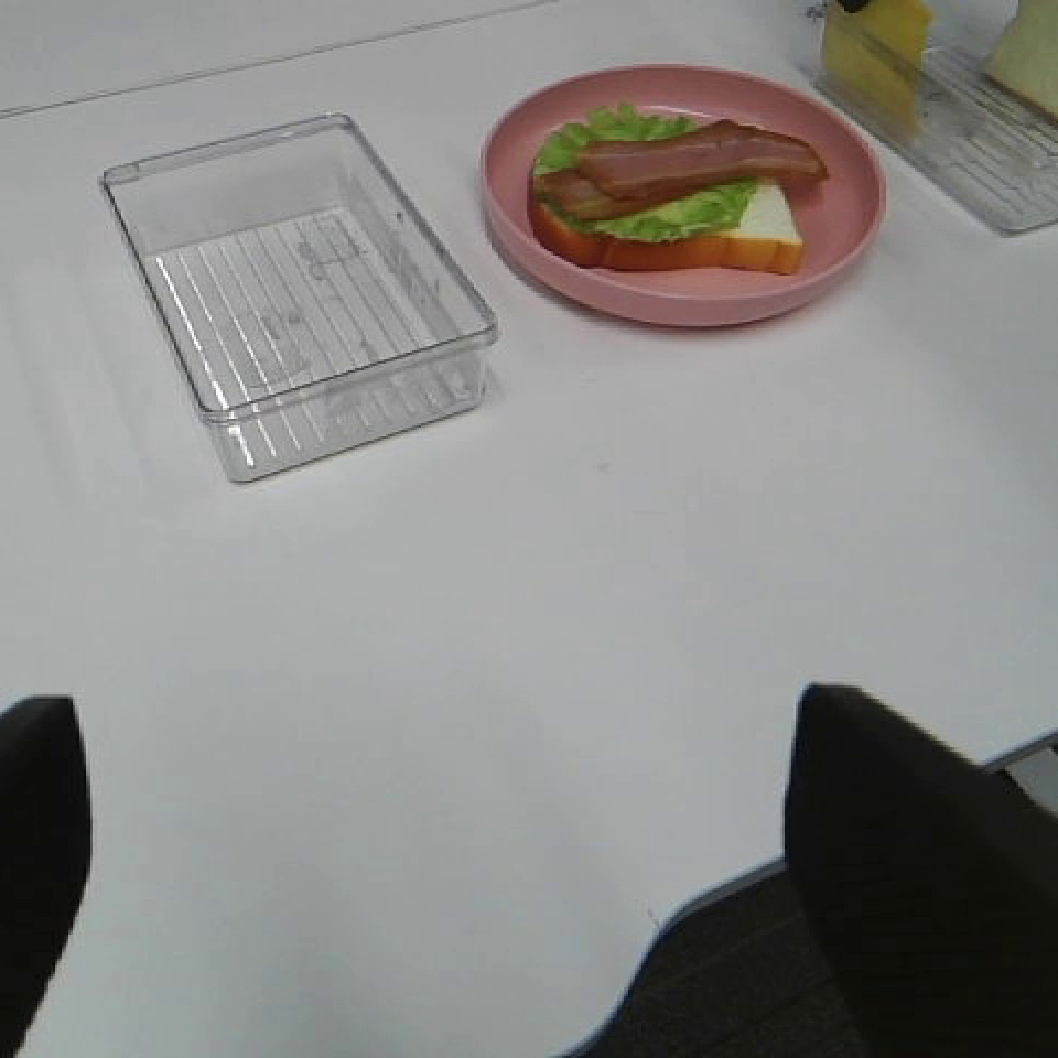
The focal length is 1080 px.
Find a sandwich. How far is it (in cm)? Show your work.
Pixel: (638, 192)
Endpoints: (531, 176), (789, 206)
Size in the image = √((789 − 531)² + (206 − 176)²) = 260 px
Real size ≈ 13.3 cm
Distance from the camera = focal length × real size / size in the image = 1080 × 13.3 / 260 = 55.2 cm
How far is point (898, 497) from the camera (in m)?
0.466
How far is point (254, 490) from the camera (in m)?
0.470
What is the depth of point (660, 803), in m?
0.375
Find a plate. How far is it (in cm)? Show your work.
Pixel: (843, 210)
Endpoints: (483, 195), (884, 195)
Size in the image = 884 − 483 = 401 px
Real size ≈ 20.4 cm
Distance from the camera = focal length × real size / size in the image = 1080 × 20.4 / 401 = 54.9 cm
